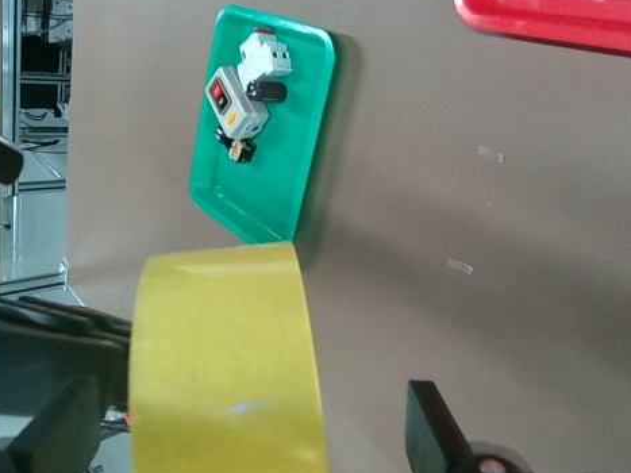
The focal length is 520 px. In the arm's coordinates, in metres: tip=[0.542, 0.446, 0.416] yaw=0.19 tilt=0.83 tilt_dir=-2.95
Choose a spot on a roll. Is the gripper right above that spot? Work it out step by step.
Roll: at (229, 381)
Where the gripper would land: (258, 390)
Error right in the image ≈ 0.017 m, after correcting for the viewing angle (in raw pixels, the point is left of the landing spot)
Error up in the image ≈ 0.017 m
Image right, in the arm's axes = (cos(yaw), sin(yaw)) = (cos(0.19), sin(0.19)) = (0.982, 0.189)
Image up, in the arm's axes = (-sin(yaw), cos(yaw)) = (-0.189, 0.982)
Move = error right × image right + error up × image up = 0.017 × (0.982, 0.189) + 0.017 × (-0.189, 0.982) = (0.013, 0.020) m
Goal = tip + move = (0.542, 0.446) + (0.013, 0.020) = (0.555, 0.466) m
Distance to move = √(0.013² + 0.020²) = 0.024 m
Lined up (within 0.02 m)? 0.024 ≥ 0.02, so no
